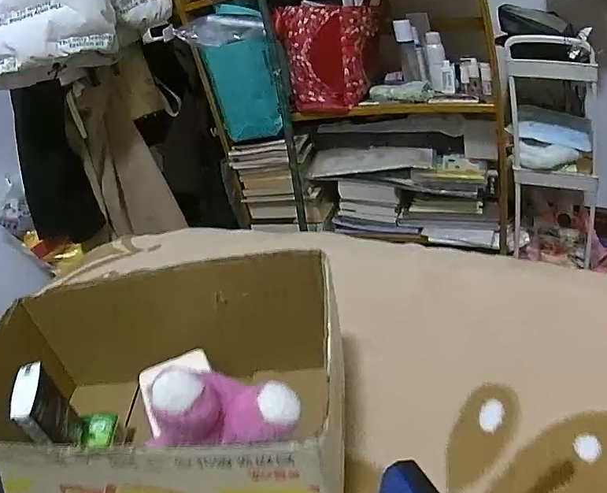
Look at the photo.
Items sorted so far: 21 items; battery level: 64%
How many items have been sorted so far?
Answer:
So far, 21 items have been sorted.
distance from camera to the white cart seen at column 551, row 153? Reply in plain English.
Answer:
Close to 0.920 m.
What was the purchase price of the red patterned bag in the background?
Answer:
The price of the red patterned bag cannot be determined from the photo.
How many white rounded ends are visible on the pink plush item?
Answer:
Two white rounded ends are visible on the pink plush item.
does the camera sit more than 0.53 m from the shelf seen at column 417, row 109
Answer:
Yes
is the camera less than 2.5 m away from the surface at column 334, row 123
Answer:
Yes
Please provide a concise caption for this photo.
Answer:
An open cardboard box holding a few items rests on a beige patterned cover in a cluttered room.
At what distance from the camera does the pink plush seen at column 221, row 409 appear? Reply in plain English.
Answer:
I'd say 0.201 m.
